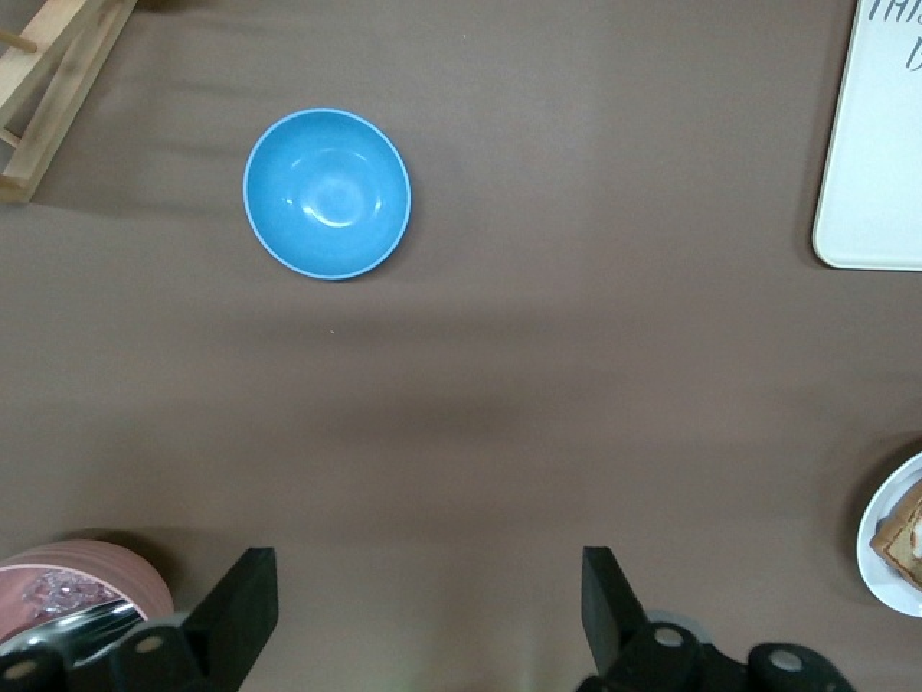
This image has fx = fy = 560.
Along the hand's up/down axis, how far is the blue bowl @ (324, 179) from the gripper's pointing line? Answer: Up 0.184 metres.
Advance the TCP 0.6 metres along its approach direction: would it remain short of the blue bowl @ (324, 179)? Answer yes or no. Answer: No.
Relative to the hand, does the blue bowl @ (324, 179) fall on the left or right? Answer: Left.
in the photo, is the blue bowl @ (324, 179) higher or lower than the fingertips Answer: Higher.
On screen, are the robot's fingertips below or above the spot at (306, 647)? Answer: Above.
